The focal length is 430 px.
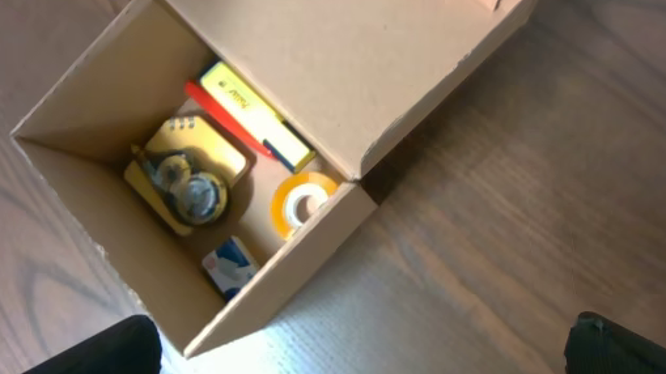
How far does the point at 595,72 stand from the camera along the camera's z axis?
0.983ft

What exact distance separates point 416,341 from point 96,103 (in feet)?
0.938

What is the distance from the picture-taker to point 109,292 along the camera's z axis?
36.2 cm

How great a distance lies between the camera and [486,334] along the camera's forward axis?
28.7 cm

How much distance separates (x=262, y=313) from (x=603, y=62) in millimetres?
304

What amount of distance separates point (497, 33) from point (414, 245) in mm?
154

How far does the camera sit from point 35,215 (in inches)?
15.49

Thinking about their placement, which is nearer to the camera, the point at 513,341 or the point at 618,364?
the point at 618,364

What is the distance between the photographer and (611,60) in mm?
298

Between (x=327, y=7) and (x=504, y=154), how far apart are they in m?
0.162

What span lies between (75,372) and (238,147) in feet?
0.949

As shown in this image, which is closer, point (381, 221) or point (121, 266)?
point (121, 266)

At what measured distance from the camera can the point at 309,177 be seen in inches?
12.41

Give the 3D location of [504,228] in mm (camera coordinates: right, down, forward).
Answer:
(123, 29, 296)

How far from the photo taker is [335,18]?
0.251m

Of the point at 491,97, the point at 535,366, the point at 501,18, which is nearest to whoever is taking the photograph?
the point at 501,18

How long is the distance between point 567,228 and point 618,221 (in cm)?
3.4

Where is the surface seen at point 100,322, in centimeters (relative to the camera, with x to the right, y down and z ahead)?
(-19.3, 11.2, 35.9)

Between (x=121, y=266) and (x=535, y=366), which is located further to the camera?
(x=535, y=366)

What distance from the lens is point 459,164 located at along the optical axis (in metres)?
0.312

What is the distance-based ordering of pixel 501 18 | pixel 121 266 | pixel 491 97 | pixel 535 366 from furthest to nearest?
pixel 491 97 > pixel 535 366 > pixel 121 266 > pixel 501 18

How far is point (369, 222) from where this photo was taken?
0.320 meters

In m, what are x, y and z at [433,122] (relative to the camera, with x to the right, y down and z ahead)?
(0.077, -0.050, 0.322)
